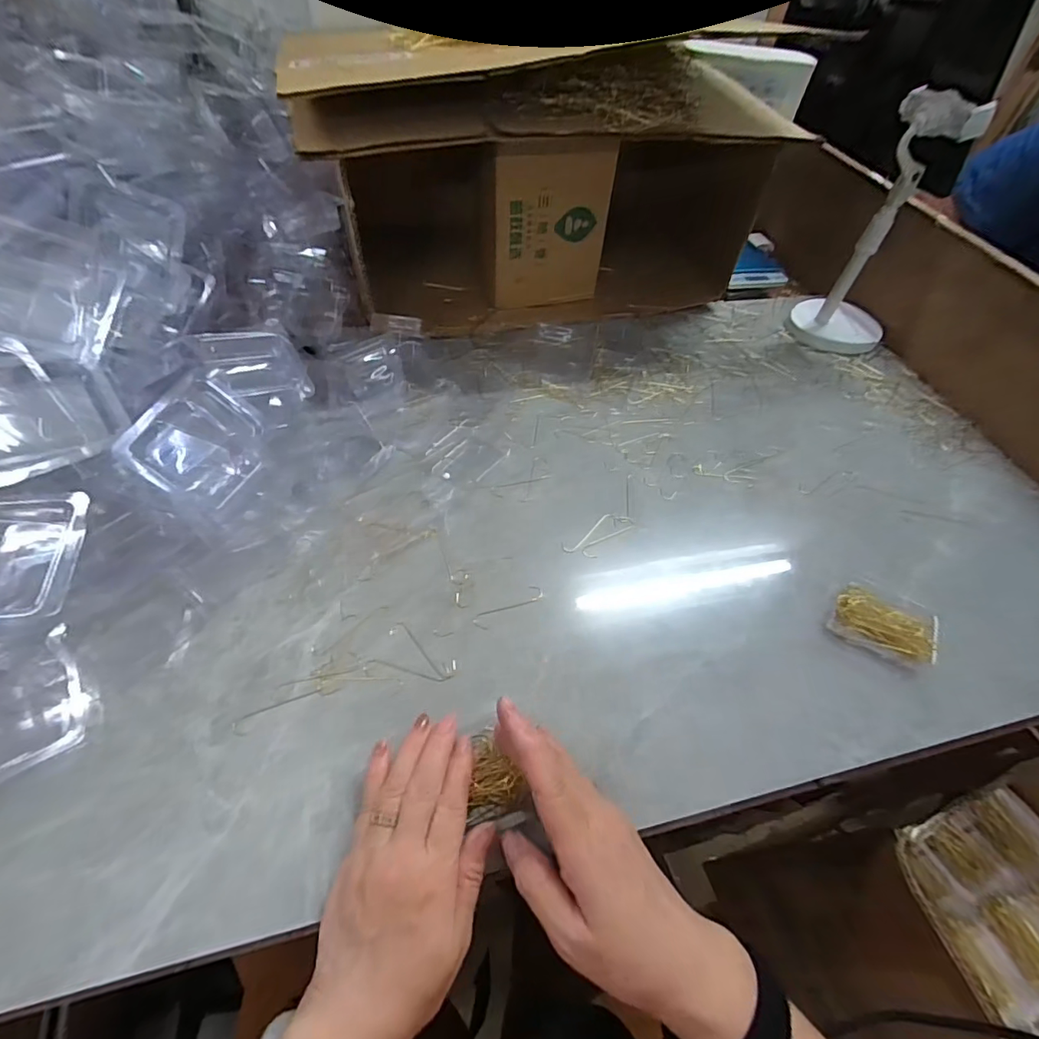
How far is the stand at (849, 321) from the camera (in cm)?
61.3
